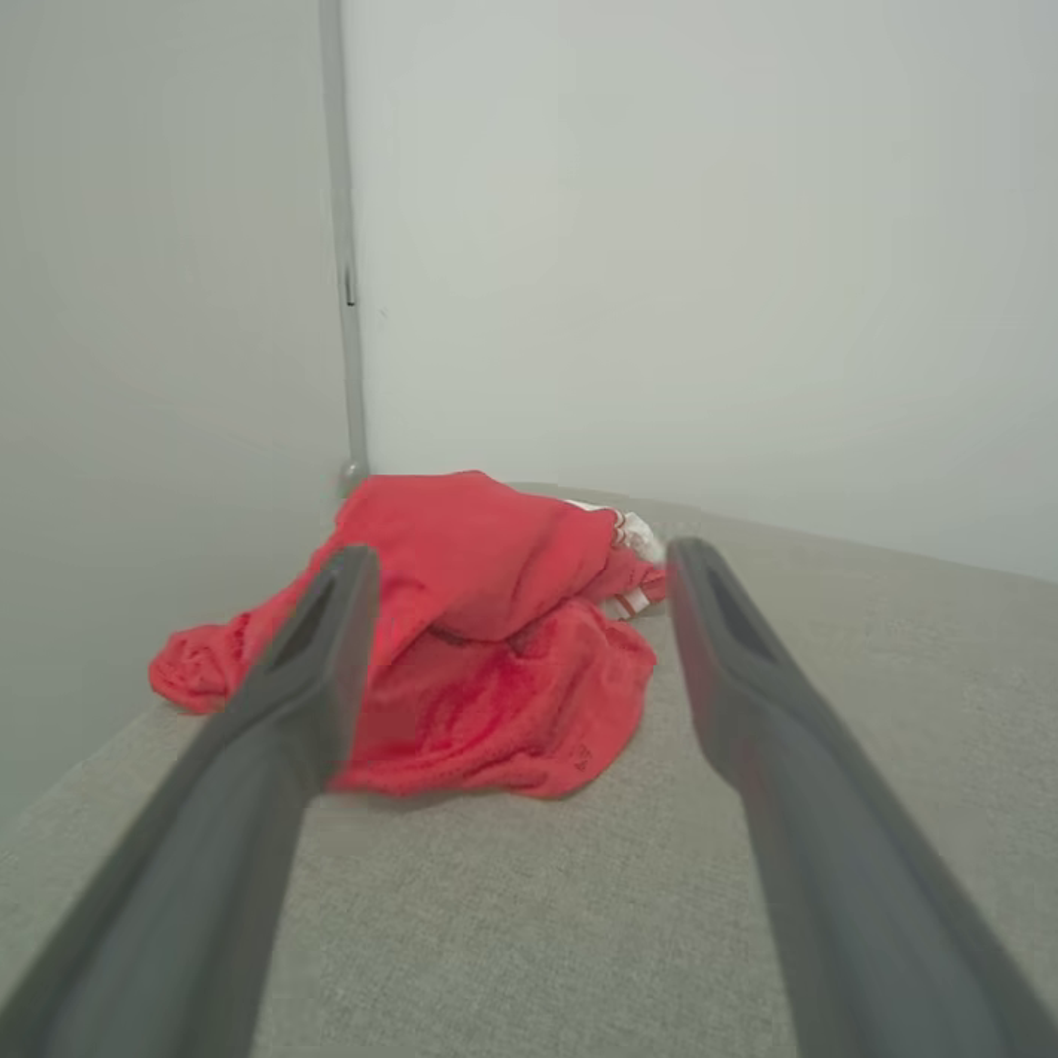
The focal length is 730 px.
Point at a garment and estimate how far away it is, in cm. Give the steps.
Position in the image: (485, 653)
Edge pixels: (385, 795), (427, 476)
Span in the image = sqrt((427 - 385)^2 + (795 - 476)^2) = 322 px
Real span: about 13.9 cm
Distance = focal length * real span / span in the image = 730 * 13.9 / 322 = 31.5 cm
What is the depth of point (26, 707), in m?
0.572
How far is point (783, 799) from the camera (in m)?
0.068
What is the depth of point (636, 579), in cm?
39.9
